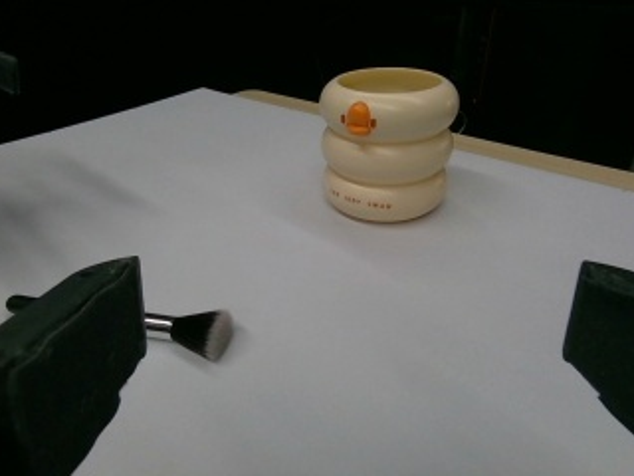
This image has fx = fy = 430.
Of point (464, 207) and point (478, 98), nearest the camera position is point (464, 207).
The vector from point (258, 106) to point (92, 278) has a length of 58 centimetres.
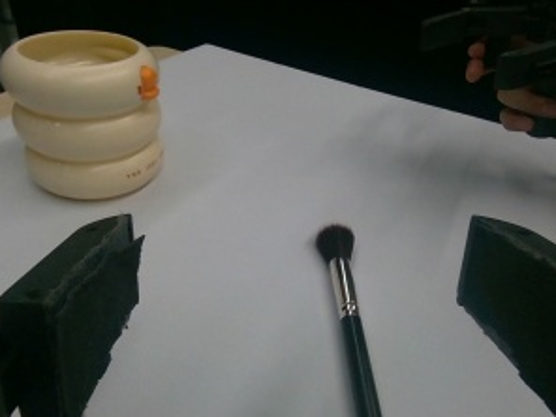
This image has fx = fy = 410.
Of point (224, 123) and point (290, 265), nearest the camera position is point (290, 265).
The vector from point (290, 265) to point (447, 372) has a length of 11 centimetres.
